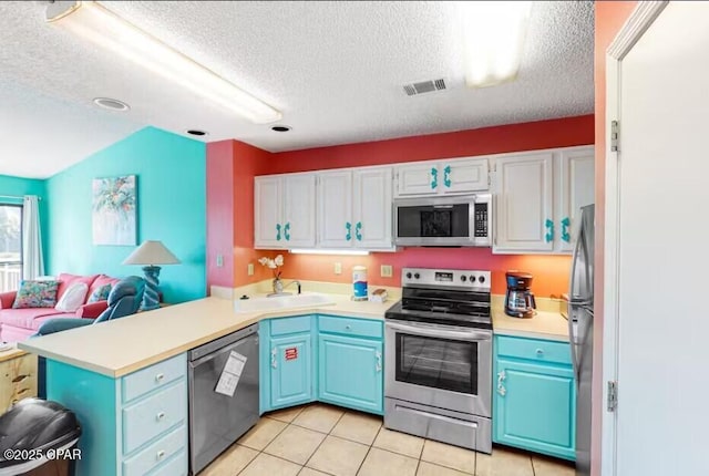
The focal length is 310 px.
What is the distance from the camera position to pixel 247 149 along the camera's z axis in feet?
10.2

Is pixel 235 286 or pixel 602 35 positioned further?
pixel 235 286

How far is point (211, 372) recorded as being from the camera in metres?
1.96

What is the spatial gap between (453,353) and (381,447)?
2.74 feet

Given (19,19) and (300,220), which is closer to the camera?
(19,19)

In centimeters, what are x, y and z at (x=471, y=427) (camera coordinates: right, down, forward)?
(80, 131, 211)

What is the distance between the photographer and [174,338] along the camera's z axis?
185 cm

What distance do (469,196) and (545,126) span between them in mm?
892

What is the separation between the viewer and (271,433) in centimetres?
232

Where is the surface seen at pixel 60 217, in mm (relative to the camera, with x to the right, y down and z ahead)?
(-4564, -318, 4758)

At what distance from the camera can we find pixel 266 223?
3107mm

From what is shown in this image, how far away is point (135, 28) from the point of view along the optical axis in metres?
1.33

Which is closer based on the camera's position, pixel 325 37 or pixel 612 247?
pixel 612 247

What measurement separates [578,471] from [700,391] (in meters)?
1.48

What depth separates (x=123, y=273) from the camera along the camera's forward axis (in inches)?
159

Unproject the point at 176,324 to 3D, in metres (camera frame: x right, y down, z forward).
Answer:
(-1.23, 0.60, 2.12)

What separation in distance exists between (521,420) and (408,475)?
82cm

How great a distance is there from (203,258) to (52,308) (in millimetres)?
2707

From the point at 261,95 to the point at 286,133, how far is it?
754 millimetres

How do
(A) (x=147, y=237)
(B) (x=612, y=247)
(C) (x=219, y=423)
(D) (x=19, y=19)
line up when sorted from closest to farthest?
1. (B) (x=612, y=247)
2. (D) (x=19, y=19)
3. (C) (x=219, y=423)
4. (A) (x=147, y=237)

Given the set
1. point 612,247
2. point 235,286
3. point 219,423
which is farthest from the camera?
point 235,286

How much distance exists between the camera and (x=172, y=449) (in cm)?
174

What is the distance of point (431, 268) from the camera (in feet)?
9.11
